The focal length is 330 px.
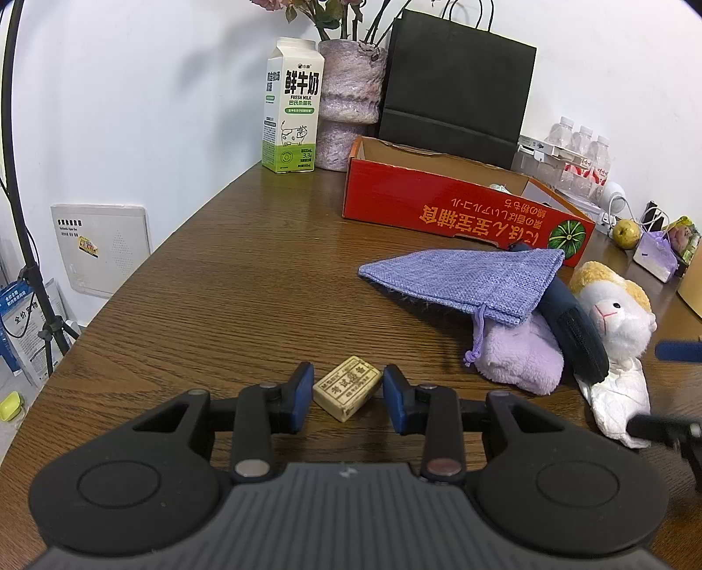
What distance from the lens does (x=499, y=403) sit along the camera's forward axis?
0.089 meters

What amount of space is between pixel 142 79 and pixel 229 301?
2.342ft

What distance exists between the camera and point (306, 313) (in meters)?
0.222

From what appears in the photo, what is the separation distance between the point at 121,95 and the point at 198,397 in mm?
855

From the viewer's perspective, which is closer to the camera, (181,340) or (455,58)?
(181,340)

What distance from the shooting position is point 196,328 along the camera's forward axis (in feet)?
0.632

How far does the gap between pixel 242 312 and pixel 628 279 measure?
56.9cm

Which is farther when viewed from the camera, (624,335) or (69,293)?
(69,293)

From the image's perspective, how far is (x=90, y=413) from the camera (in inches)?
4.85

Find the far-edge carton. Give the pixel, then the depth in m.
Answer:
(291, 105), 0.447 m

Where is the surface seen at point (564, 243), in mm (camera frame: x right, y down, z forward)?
(277, -63, 353)

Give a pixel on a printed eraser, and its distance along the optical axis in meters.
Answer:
[346, 388], 0.150 meters

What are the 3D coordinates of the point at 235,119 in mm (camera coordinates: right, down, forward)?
(-244, -373, 603)

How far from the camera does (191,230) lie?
0.303 metres

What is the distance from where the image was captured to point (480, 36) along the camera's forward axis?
404 millimetres

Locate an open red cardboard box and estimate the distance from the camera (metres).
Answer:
(443, 211), 0.349 metres

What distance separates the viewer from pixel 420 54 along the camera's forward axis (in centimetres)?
43.7

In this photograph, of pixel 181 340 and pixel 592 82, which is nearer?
pixel 181 340

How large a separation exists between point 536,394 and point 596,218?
1.956 ft

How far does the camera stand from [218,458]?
0.404ft
